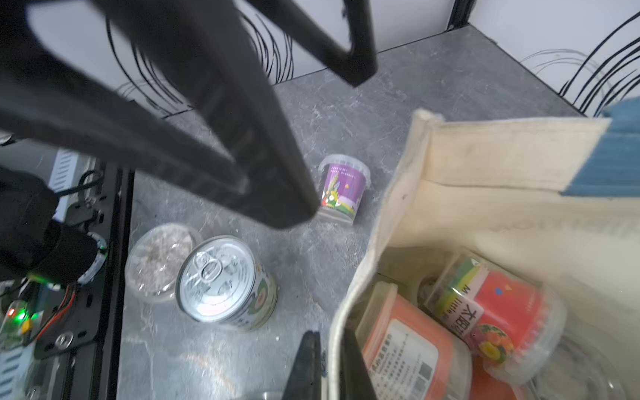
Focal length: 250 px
The segment joining pixel (302, 295) and the can at (215, 275) has a length of 10.5 cm.
Between the can at (215, 275) and pixel (495, 178), the one lying at greater depth is the can at (215, 275).
Out of pixel (411, 380) and pixel (466, 8), the one further from the camera is pixel (466, 8).
Taking depth into account, pixel (289, 323) and pixel (423, 141) are 25.0 cm apart.
Seen from the camera, of pixel (289, 323) and pixel (423, 141) the further one is pixel (289, 323).
